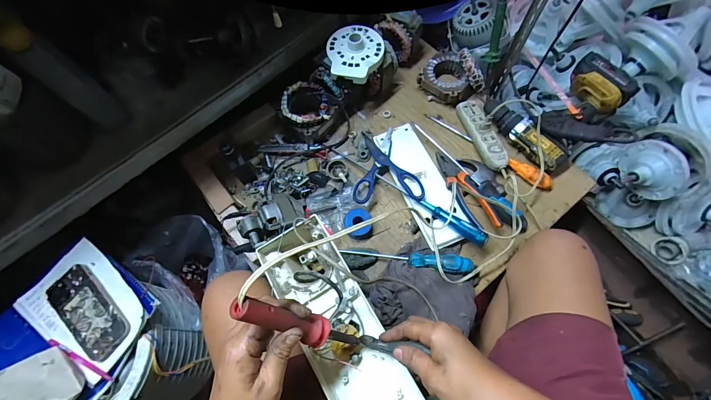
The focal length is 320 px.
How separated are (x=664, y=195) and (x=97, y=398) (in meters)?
1.114

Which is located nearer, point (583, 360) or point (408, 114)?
point (583, 360)

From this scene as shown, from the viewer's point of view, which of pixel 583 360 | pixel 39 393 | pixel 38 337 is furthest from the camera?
pixel 38 337

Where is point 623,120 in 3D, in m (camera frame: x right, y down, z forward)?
(0.576, -0.170, 0.686)

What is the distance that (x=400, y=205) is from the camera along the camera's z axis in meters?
0.648

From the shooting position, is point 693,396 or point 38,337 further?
point 693,396

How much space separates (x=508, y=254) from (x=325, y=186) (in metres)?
0.381

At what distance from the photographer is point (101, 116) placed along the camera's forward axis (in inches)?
24.25

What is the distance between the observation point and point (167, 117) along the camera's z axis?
0.665 meters

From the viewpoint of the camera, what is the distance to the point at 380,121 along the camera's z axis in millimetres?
728

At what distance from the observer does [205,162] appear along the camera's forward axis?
2.119 feet

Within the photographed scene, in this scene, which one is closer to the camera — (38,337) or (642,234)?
(38,337)

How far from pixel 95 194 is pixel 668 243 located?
47.15 inches

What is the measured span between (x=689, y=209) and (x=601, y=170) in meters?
0.186

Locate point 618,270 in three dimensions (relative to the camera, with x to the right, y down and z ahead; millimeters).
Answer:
(632, 170, 766)

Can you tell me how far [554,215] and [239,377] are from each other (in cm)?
62.2

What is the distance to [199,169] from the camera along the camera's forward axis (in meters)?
0.642

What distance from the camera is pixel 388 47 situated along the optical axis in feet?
2.198

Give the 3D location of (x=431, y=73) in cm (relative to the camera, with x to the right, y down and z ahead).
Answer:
(17.0, -28.0, 70.9)

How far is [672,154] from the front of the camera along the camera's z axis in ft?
1.967

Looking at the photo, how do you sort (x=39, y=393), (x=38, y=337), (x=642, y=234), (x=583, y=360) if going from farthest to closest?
(x=642, y=234), (x=38, y=337), (x=39, y=393), (x=583, y=360)

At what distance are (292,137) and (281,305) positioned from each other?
0.477 meters

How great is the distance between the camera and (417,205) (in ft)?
2.032
